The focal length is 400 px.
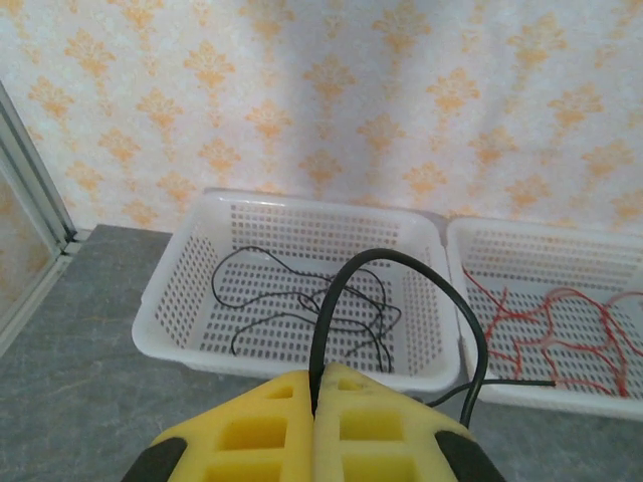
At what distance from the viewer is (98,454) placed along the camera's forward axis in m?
0.42

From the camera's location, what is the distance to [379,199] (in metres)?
0.57

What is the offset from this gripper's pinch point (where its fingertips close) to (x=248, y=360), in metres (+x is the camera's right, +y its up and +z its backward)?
(-0.069, -0.085, -0.303)

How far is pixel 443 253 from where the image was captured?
51.7 cm

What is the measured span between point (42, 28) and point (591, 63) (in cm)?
60.9

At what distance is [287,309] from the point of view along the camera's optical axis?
0.56 metres

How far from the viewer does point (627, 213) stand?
0.55 m

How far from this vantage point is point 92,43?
1.493ft

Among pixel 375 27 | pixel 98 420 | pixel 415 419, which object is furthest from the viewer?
pixel 98 420

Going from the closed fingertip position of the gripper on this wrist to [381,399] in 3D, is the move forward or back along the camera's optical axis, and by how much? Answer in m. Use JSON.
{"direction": "back", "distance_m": 0.020}

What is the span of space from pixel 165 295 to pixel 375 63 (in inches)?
14.07

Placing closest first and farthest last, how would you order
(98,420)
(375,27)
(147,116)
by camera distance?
(375,27)
(98,420)
(147,116)

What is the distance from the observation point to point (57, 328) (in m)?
0.52

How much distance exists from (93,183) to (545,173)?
650 millimetres

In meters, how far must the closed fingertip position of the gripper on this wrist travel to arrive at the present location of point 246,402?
0.03

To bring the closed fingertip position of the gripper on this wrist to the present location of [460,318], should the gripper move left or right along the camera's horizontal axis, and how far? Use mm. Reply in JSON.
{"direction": "right", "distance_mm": 163}

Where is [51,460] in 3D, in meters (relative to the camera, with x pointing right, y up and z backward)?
(-0.281, -0.232, -0.416)

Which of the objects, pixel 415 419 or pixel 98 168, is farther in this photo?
pixel 98 168

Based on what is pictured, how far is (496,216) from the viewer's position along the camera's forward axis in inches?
22.60

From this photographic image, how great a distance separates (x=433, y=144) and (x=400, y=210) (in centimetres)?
11.2

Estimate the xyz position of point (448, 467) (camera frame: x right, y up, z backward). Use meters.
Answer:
(0.018, -0.031, -0.054)

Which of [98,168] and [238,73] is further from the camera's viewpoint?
[98,168]

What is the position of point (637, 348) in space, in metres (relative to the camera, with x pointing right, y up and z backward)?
(0.450, -0.150, -0.550)

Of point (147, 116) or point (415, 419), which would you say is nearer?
point (415, 419)

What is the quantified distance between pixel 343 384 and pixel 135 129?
546 mm

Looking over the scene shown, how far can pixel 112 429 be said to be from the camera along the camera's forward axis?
44.1 cm

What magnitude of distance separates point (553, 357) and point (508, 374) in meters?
0.07
